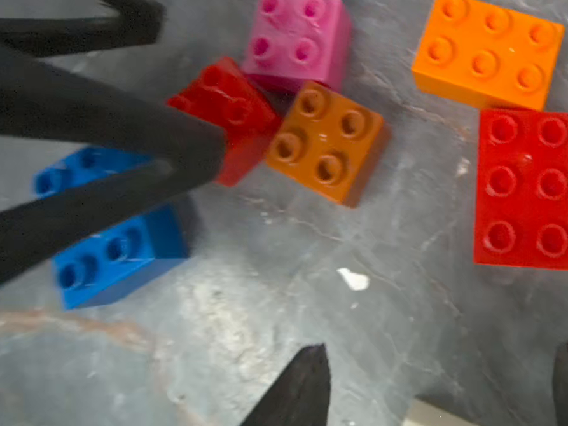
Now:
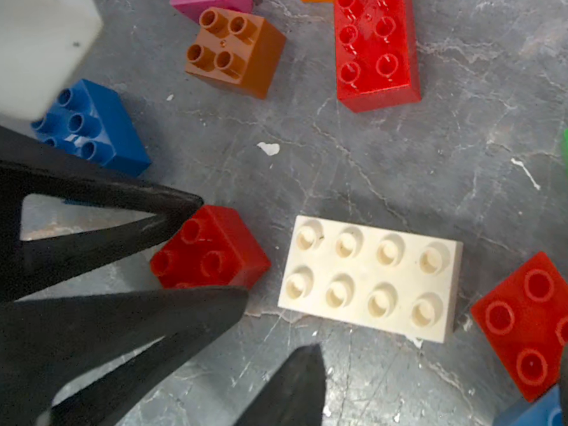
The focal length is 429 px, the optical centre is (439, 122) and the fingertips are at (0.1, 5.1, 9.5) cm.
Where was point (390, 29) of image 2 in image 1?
[560, 189]
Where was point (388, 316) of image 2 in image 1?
out of view
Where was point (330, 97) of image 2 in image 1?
[443, 232]
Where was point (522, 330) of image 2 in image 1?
out of view
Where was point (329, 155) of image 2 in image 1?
[433, 311]
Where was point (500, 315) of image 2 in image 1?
out of view
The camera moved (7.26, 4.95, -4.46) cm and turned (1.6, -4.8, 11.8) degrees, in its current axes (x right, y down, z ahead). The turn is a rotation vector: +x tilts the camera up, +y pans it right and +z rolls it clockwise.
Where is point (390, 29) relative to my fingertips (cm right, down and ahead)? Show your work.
Match in image 1: (560, 189)
Lens distortion: small
Without the rotation = (560, 189) rotated by (-1.6, 4.8, -11.8) degrees = (613, 173)
Parallax in x = 613 − 390 = 223 px
Pixels from centre = 613 − 439 = 174 px
Depth = (focal length × move right − pixels from centre × move ahead) / parallax = (429 × 7.26 − 174 × (-4.46)) / 223 = (3114.54 − (-776.04)) / 223 = 3890.58 / 223 = 17.4 cm
Right of the camera ≈ -2.0 cm
Down from the camera ≈ -3.5 cm
Offset = (right, down, depth) − fingertips = (-2.0, -3.5, 17.4) − (0.1, 5.1, 9.5) = (-2.1, -8.6, 7.9) cm
Is that point where the fingertips would close? no
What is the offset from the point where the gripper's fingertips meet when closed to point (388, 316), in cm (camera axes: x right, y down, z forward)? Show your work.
Match in image 1: out of view, so can't triangulate
Estimated depth ≈ 15.0 cm
Right of the camera ≈ -1.8 cm
Down from the camera ≈ 6.4 cm
Offset = (right, down, depth) − fingertips = (-1.8, 6.4, 15.0) − (0.1, 5.1, 9.5) = (-1.9, 1.3, 5.5) cm
Is that point where the fingertips would close? no
